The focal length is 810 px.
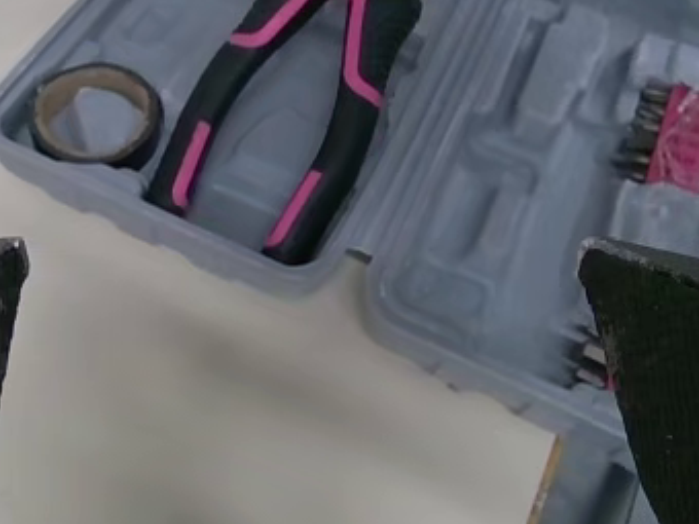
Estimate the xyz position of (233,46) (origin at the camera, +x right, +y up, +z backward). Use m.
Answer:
(-0.036, 0.069, -0.249)

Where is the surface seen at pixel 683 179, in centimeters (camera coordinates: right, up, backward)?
(10.5, 2.7, -27.0)

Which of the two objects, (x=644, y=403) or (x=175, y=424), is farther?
(x=175, y=424)

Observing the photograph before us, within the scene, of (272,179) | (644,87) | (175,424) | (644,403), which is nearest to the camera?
(644,403)

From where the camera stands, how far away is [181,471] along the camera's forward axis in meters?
0.21

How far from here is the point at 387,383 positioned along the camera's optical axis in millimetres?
233

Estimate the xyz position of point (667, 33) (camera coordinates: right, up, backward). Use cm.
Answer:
(12.0, 8.8, -32.0)

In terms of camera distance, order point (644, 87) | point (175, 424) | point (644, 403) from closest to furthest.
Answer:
point (644, 403), point (175, 424), point (644, 87)

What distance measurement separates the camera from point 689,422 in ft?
0.28

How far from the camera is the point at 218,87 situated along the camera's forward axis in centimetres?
24.7

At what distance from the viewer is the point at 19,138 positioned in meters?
0.24

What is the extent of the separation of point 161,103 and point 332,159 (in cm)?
6.1

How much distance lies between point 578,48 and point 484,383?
13.8 cm

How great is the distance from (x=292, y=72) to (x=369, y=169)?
1.90 inches

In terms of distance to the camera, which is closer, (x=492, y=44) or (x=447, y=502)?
(x=447, y=502)

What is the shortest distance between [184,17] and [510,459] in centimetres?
18.1

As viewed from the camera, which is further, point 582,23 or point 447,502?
point 582,23

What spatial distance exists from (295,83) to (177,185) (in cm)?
6.5

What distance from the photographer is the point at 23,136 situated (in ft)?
0.81

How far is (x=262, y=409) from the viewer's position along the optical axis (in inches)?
8.76

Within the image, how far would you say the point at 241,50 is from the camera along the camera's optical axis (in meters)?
0.25

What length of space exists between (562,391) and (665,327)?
135mm

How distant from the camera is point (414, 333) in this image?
0.22 m
